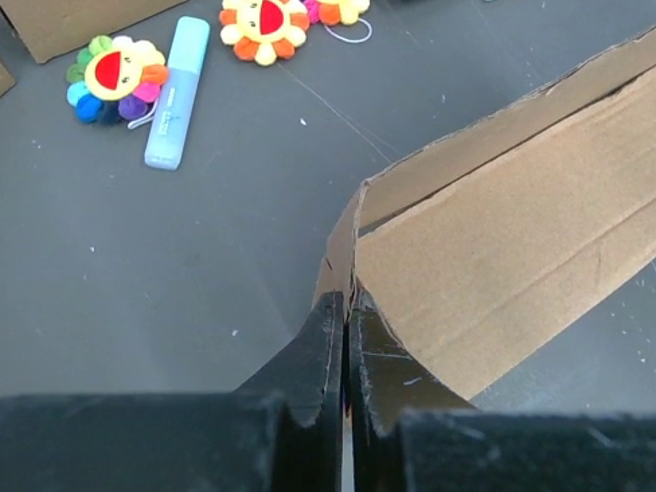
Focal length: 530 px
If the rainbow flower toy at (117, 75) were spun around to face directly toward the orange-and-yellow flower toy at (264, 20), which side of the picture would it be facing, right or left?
Right.

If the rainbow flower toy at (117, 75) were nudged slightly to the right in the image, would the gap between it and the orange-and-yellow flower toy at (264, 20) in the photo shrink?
Yes.

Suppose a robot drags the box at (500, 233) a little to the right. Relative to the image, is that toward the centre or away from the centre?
Away from the centre.

